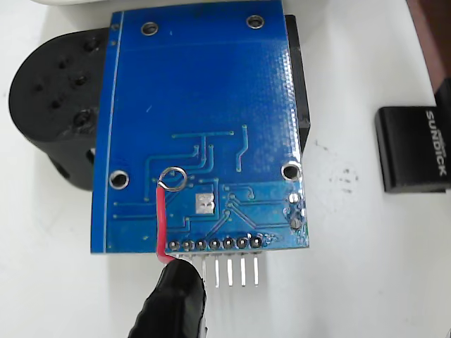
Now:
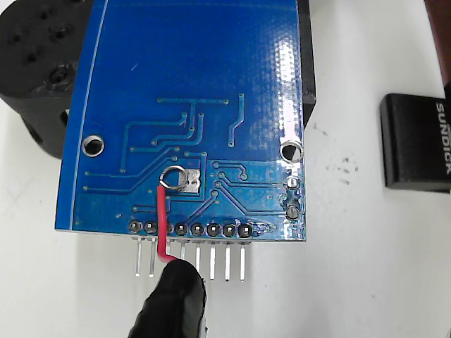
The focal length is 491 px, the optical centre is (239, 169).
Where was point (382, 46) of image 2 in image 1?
[373, 62]
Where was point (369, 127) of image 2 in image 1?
[366, 139]
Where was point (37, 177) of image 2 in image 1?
[67, 208]
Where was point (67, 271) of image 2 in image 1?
[101, 291]
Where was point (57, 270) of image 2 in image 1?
[92, 291]
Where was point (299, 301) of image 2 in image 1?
[312, 302]
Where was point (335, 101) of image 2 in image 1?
[333, 118]
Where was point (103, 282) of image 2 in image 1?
[135, 298]
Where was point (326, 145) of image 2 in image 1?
[327, 159]
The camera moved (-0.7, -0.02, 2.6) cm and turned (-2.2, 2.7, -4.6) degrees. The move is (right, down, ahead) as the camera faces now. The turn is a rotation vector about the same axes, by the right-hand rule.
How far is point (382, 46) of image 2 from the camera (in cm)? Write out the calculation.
Match in image 1: (373, 62)
Lens distortion: too large to triangulate
Depth by eye ≈ 27.0 cm
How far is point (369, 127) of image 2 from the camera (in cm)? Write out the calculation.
Match in image 1: (366, 139)
Lens distortion: too large to triangulate
Depth by eye ≈ 25.1 cm
